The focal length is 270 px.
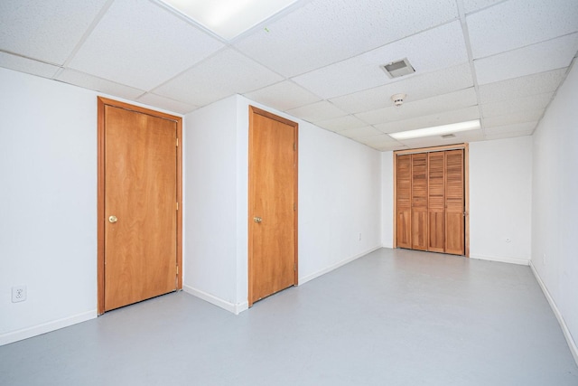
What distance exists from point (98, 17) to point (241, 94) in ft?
4.73

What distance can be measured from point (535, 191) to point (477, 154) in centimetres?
127

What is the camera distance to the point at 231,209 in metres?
3.01

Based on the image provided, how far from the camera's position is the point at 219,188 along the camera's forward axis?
3162 millimetres

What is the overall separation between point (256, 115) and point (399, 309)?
9.00 ft

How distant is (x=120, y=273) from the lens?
119 inches

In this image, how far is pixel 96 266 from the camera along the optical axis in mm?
2842

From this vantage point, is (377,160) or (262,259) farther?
(377,160)

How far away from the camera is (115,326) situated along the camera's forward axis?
103 inches

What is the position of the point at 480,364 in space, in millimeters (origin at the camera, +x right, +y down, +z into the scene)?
(1433, 1288, 2039)

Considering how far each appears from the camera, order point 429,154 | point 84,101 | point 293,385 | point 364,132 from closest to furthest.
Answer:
point 293,385 → point 84,101 → point 364,132 → point 429,154

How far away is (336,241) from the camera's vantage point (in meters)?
4.68

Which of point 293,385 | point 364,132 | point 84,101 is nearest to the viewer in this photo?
point 293,385

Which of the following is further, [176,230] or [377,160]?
[377,160]

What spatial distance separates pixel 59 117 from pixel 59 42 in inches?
38.2

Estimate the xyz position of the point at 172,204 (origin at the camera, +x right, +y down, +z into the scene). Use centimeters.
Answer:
(-152, 15, 353)

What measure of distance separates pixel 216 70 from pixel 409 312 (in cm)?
311

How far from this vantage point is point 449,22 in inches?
67.2

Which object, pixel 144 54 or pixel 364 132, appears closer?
pixel 144 54

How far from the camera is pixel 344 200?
4.93 metres

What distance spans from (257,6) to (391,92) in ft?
5.81

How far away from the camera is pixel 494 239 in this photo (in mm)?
5207

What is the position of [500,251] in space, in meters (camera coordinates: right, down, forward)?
(4.01, 1.11, 5.14)
